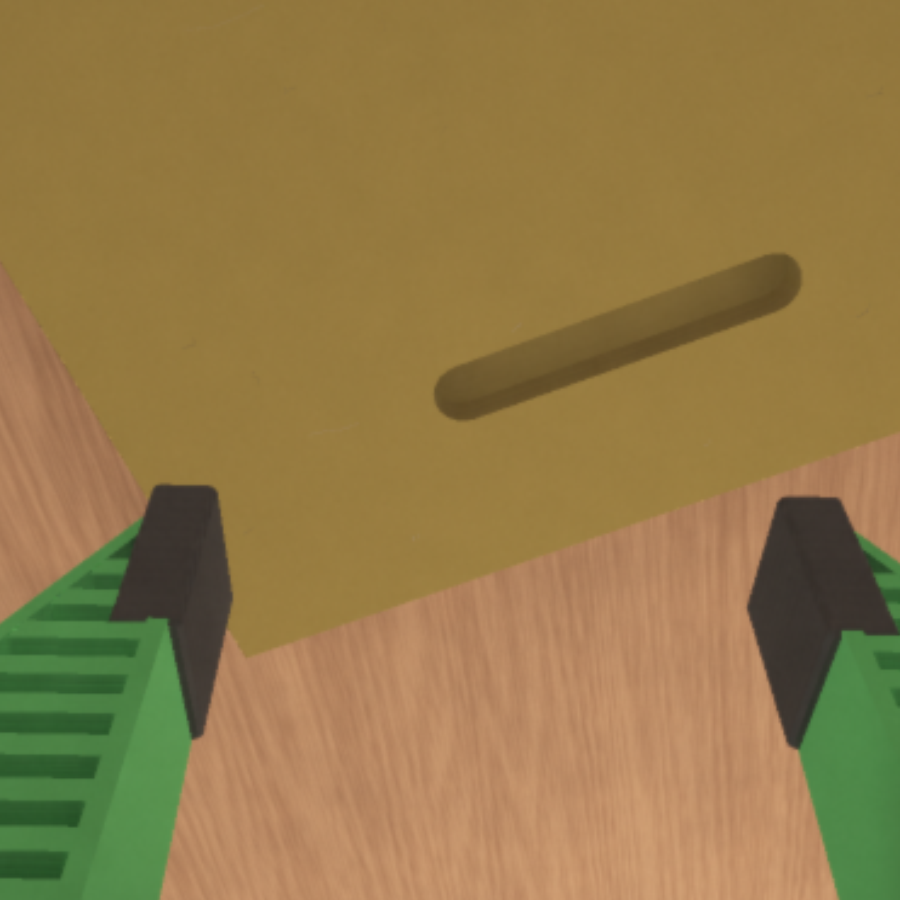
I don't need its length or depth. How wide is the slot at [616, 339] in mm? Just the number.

15

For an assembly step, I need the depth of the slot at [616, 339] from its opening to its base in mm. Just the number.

8

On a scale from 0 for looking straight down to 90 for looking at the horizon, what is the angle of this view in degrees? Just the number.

34

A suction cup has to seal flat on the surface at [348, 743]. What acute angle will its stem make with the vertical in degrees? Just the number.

0

